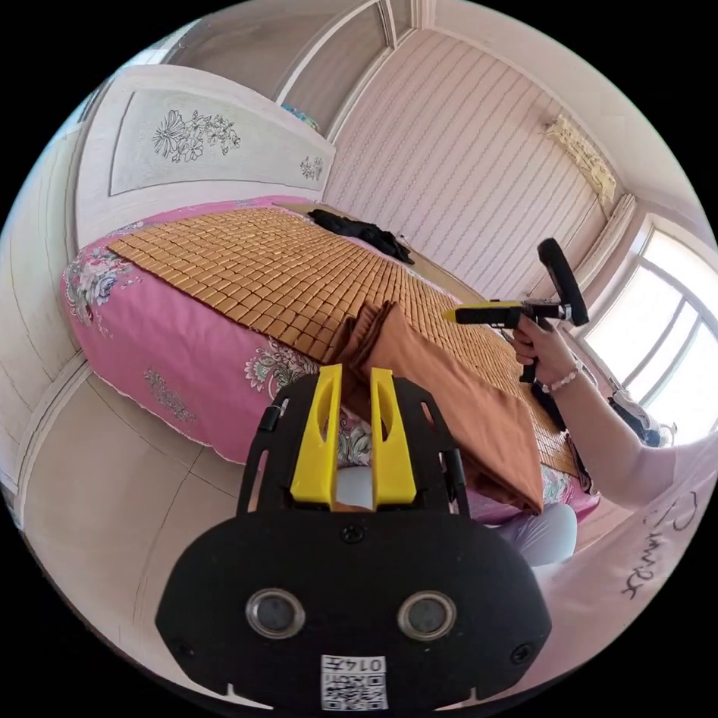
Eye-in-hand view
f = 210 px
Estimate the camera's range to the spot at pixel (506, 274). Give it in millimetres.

The camera sees the spot at pixel (506, 274) at a depth of 1895 millimeters.

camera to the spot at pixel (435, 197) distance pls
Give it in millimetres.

From the lens, the spot at pixel (435, 197) is about 1606 millimeters away.

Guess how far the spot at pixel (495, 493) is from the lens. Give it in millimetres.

The camera is separated from the spot at pixel (495, 493) by 282 millimeters.

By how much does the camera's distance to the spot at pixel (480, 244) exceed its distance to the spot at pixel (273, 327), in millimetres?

The spot at pixel (480, 244) is more remote from the camera than the spot at pixel (273, 327) by 1463 millimeters.

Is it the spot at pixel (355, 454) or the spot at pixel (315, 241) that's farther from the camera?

Between the spot at pixel (355, 454) and the spot at pixel (315, 241), the one lying at greater depth is the spot at pixel (315, 241).

